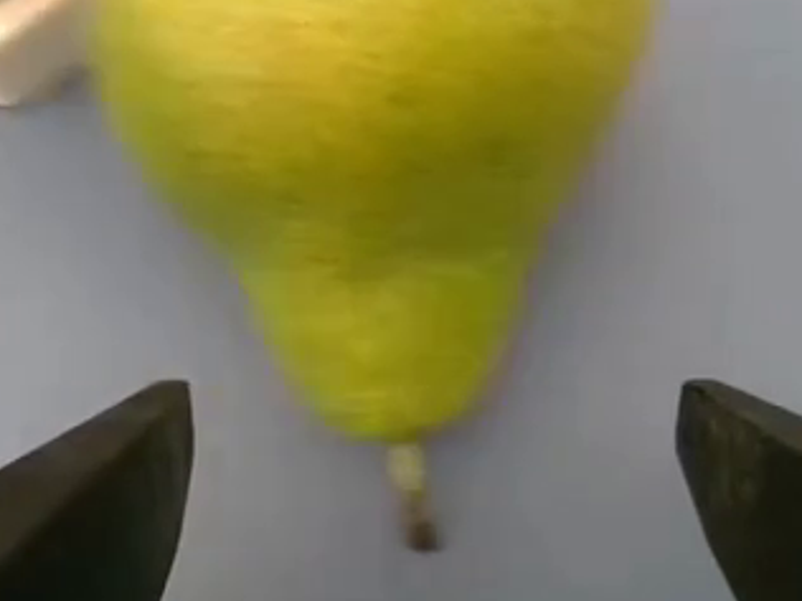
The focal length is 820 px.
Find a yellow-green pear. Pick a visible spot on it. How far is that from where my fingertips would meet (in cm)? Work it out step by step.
Where the fingertips would meet: pixel (428, 425), depth ~ 11.0 cm
Yellow-green pear: pixel (371, 120), depth ~ 9.5 cm
Ahead = object depth - fingertip depth = 9.5 - 11.0 = -1.5 cm
Right of the fingertips ~ -0.8 cm
Down from the fingertips ~ -3.8 cm
Distance = sqrt(ahead**2 + right**2 + down**2) = sqrt((-1.5)**2 + (-0.8)**2 + (-3.8)**2) = 4.2 cm
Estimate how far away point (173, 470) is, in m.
0.101
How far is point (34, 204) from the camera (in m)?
0.170
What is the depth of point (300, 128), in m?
0.097
